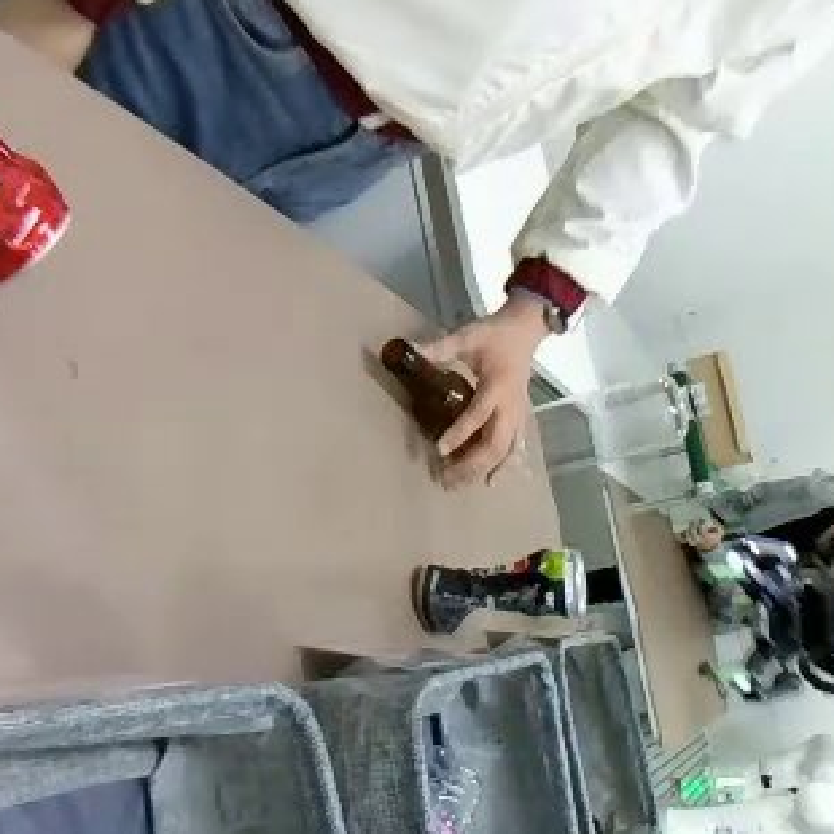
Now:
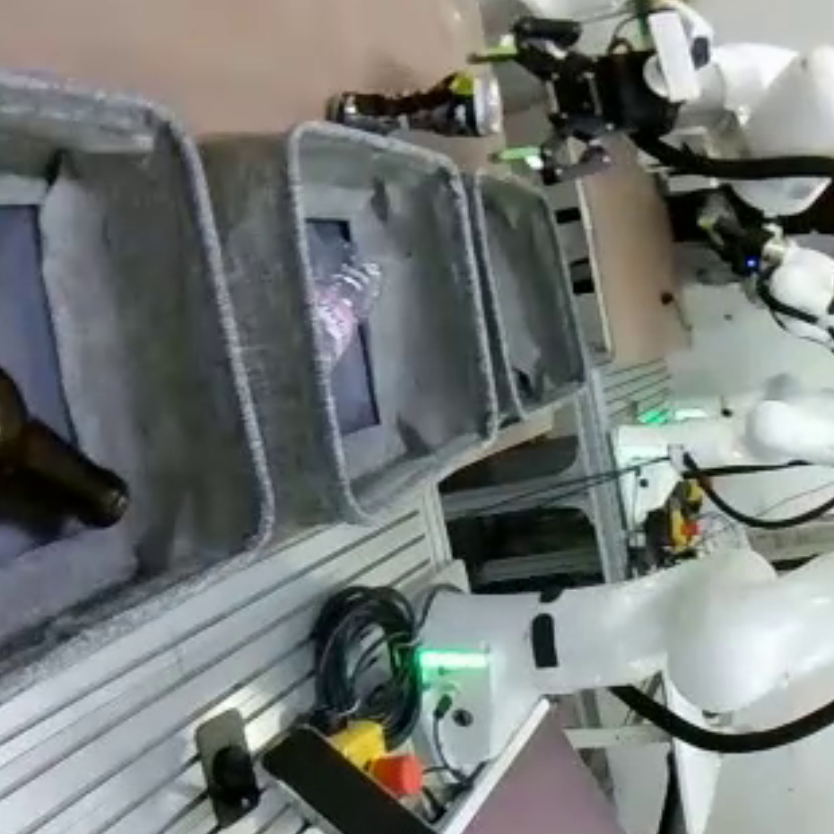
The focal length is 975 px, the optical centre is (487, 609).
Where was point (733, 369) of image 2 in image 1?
[765, 725]
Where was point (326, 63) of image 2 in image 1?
[408, 529]
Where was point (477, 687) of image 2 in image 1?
out of view
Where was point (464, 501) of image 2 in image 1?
out of view
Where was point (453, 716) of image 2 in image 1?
out of view
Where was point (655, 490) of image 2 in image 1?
out of view
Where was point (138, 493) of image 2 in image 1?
out of view
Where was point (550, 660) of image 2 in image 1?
out of view
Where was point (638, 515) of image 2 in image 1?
out of view
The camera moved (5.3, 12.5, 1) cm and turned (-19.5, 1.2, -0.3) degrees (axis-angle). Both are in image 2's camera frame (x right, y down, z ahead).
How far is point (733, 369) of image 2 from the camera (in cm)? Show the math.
In image 1: (765, 725)
Lens distortion: too large to triangulate
Estimated depth ≈ 338.8 cm
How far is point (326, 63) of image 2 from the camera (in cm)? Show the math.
In image 1: (408, 529)
Lens distortion: too large to triangulate
Estimated depth ≈ 70.7 cm
